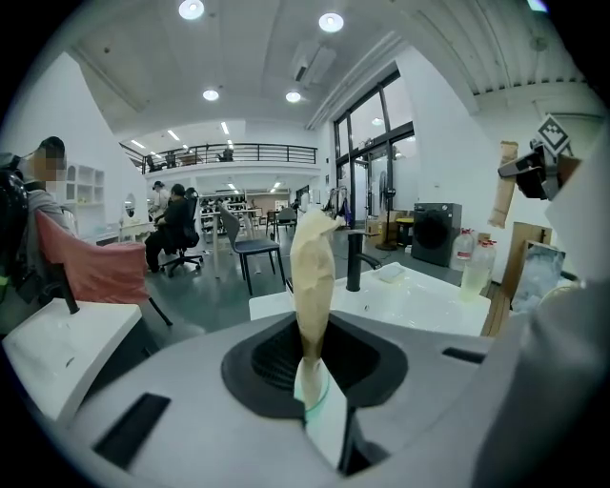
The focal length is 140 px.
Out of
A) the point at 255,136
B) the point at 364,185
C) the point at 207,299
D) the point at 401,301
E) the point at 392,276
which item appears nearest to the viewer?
the point at 401,301

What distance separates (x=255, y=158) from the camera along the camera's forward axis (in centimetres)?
523.4

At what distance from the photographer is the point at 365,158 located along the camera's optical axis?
390.8cm

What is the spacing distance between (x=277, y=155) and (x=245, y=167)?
1.51 metres

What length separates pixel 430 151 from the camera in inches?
73.47

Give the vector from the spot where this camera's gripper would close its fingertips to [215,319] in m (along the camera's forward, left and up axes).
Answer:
(0.750, 0.673, -0.520)

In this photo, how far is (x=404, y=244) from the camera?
245.1 centimetres

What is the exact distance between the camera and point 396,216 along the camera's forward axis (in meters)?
2.71

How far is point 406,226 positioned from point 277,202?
248.15 inches

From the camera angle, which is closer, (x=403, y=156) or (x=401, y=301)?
(x=401, y=301)

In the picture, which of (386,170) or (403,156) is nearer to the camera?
(403,156)

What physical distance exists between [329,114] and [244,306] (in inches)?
253.03

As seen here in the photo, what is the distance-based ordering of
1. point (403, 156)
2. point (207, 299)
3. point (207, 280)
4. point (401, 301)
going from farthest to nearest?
point (403, 156) → point (207, 280) → point (207, 299) → point (401, 301)

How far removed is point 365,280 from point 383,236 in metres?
2.54

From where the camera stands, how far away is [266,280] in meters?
1.44

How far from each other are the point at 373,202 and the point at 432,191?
6.367ft

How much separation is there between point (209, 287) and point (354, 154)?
4988 millimetres

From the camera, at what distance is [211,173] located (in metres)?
4.47

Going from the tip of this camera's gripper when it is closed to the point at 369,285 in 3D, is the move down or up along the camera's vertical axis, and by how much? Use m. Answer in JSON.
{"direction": "down", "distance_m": 0.093}

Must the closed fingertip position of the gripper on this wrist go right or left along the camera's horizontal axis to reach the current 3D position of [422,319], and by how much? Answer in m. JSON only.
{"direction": "right", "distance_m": 0.289}

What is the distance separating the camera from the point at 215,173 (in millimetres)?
4534

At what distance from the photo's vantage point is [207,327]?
2.549ft

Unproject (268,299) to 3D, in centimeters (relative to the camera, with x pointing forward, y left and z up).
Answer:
(36.5, 10.7, -16.0)

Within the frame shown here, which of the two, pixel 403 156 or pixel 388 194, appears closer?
pixel 388 194

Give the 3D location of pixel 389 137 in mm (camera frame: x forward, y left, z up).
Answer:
(2784, -1993, 2525)

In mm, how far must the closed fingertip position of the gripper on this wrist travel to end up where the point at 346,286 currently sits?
345

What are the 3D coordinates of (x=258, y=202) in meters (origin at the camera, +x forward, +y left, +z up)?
(7.043, 2.517, 1.973)
